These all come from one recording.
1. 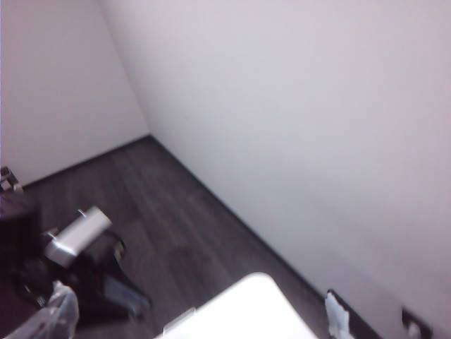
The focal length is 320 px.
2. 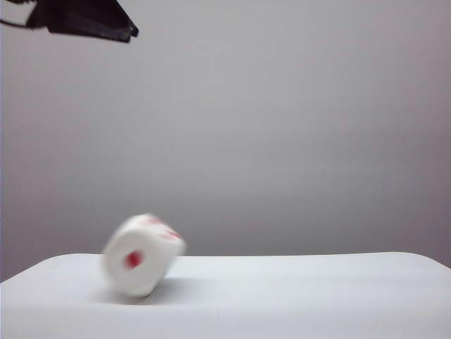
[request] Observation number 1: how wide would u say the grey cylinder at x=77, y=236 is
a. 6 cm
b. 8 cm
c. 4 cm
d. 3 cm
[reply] d
